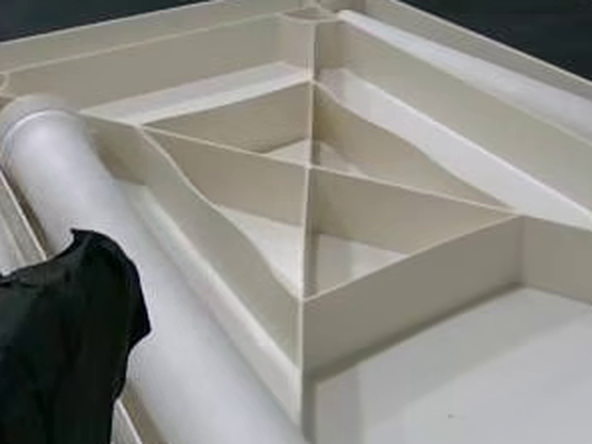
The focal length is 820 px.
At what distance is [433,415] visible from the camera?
0.274 metres

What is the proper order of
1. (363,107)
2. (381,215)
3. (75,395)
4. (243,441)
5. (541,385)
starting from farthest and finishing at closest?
(363,107), (381,215), (541,385), (243,441), (75,395)

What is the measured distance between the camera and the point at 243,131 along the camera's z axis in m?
0.423

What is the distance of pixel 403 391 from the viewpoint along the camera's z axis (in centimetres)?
28.4

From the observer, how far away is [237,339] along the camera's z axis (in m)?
0.301

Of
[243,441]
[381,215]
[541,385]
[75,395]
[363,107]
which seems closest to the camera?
[75,395]

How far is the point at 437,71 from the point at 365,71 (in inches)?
2.78

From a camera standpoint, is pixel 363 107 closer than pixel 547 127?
No

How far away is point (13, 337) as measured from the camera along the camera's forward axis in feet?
0.243

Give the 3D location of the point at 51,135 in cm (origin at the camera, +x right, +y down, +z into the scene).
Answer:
(-11.3, -4.1, 38.6)

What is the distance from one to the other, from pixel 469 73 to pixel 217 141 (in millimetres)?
149

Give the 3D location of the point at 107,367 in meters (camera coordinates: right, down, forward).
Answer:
(-0.022, 0.017, 0.097)

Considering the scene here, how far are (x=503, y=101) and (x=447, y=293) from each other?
149 millimetres

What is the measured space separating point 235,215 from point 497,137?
0.472 ft

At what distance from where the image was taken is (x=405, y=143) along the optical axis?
39.1 centimetres

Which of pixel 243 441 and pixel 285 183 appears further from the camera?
pixel 285 183

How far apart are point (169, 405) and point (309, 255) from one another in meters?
0.127

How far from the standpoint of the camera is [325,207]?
362mm

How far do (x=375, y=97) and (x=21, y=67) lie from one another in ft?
0.695

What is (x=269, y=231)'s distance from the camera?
363 millimetres

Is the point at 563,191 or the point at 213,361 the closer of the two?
the point at 213,361

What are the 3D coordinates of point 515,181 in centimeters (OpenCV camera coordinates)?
(10.8, -2.0, 39.9)

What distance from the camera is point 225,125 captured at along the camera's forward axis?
421 mm
